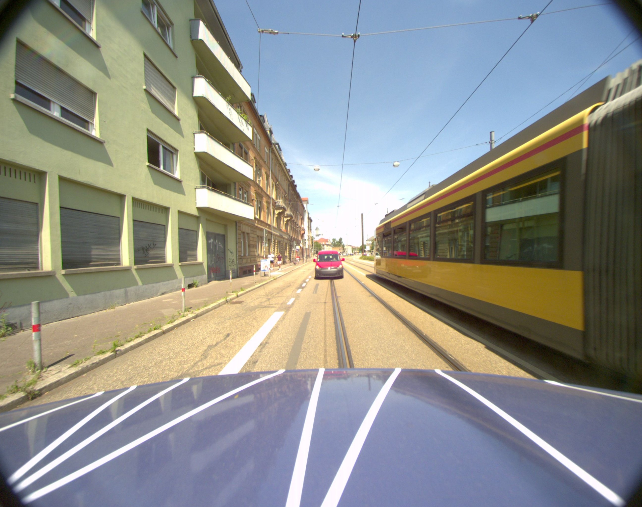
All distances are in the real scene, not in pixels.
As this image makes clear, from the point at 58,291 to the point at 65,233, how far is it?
1481 millimetres

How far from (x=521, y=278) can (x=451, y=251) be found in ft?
5.74

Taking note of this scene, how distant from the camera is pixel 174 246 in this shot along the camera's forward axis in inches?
377

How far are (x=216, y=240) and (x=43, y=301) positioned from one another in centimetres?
868

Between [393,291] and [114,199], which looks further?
[393,291]

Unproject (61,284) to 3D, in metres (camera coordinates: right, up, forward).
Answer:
(-6.37, -0.69, 5.50)

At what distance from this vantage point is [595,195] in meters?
2.41

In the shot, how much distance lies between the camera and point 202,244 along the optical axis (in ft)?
38.4

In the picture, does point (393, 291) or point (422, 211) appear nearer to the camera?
point (422, 211)

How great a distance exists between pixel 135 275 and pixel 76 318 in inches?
80.2

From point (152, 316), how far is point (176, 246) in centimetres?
438

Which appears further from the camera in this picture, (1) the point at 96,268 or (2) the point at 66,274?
(1) the point at 96,268

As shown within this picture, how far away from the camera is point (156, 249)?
8837 millimetres

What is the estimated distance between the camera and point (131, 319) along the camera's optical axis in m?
6.04

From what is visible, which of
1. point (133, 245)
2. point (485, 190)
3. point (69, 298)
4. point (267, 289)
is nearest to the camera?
point (485, 190)

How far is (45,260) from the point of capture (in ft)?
17.2

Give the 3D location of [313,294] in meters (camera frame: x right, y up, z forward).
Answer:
(-0.36, -1.61, 9.40)

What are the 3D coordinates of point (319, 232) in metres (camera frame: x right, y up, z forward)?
(-0.55, 4.13, 38.82)

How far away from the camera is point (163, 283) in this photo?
8.89m

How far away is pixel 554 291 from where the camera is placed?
2643 mm

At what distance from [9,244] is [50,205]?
1.10 m

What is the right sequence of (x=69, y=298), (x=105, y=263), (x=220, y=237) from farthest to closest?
(x=220, y=237), (x=105, y=263), (x=69, y=298)

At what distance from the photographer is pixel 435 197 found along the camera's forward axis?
601 cm
